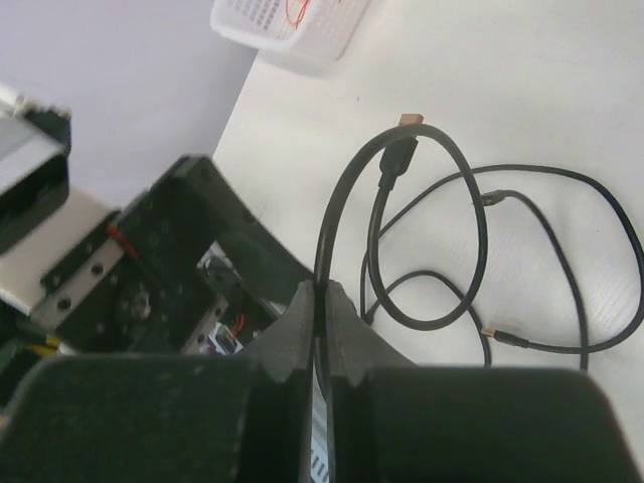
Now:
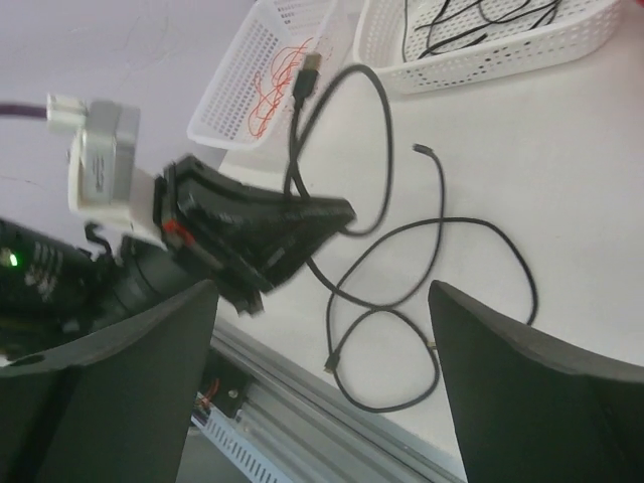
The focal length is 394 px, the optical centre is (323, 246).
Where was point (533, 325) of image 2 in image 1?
[634, 336]
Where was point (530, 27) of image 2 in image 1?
out of view
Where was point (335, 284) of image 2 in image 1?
[375, 232]
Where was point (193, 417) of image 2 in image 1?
[219, 349]
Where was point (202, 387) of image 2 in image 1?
[228, 321]
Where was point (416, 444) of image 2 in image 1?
hidden
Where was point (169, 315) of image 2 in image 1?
on the gripper
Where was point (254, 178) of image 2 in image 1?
[289, 83]
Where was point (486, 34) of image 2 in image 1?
out of view
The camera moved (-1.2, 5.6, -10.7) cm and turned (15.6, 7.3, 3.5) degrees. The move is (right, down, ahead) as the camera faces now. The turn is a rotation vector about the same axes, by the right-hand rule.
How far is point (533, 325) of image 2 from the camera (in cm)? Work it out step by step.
Match in image 1: (634, 336)
Lens distortion: small
Corrected for the turn = (634, 336) rotated by (-15.6, -7.3, -3.5) degrees = (592, 426)
Parallax in y = 426 − 325 = 101 px
Pixels from centre = 426 − 246 = 180 px
Depth = (focal length × move down − pixels from centre × move ahead) ÷ parallax = (394 × 5.6 − 180 × (-10.7)) ÷ 101 = (2206.4 − (-1926)) ÷ 101 = 4132.4 ÷ 101 = 40.9 cm
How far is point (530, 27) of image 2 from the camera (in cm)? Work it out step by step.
Match in image 1: out of view, so can't triangulate
Depth by eye ≈ 53.2 cm
